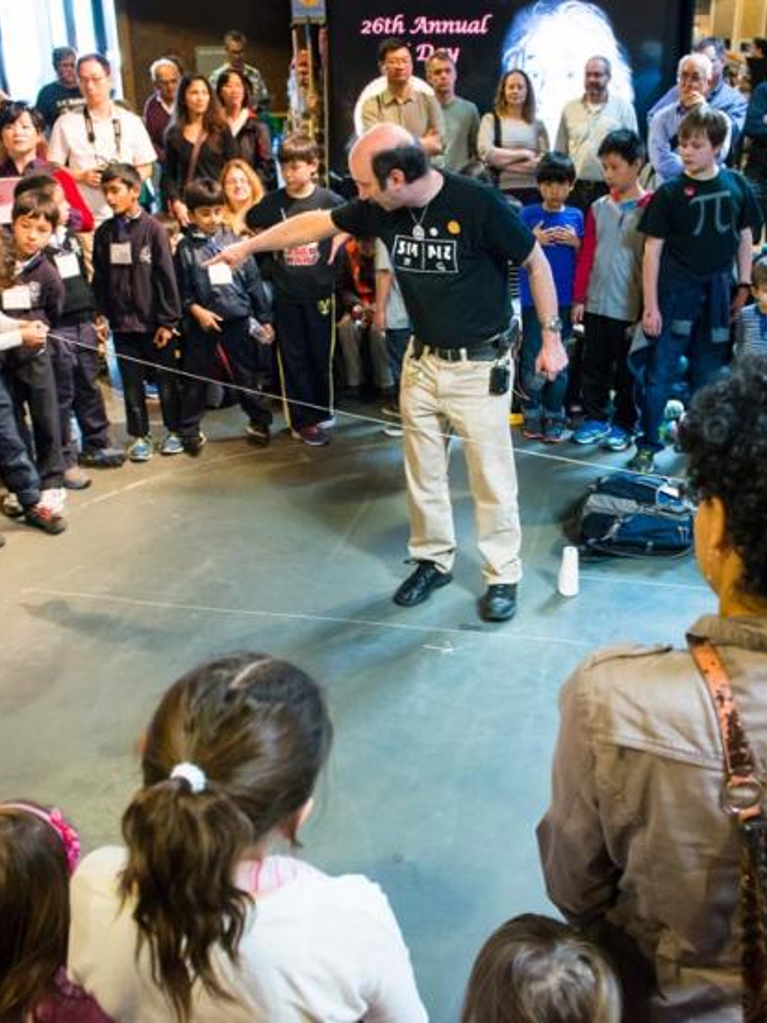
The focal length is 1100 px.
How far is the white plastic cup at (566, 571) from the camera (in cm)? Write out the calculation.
Edge pixels: (569, 545), (567, 597)
Actual size ≈ 20.1 cm
Size in the image = √((569 - 567)² + (597 - 545)²) = 52 px
Distance from the camera = focal length · actual size / size in the image = 1100 · 20.1 / 52 = 425.2 cm
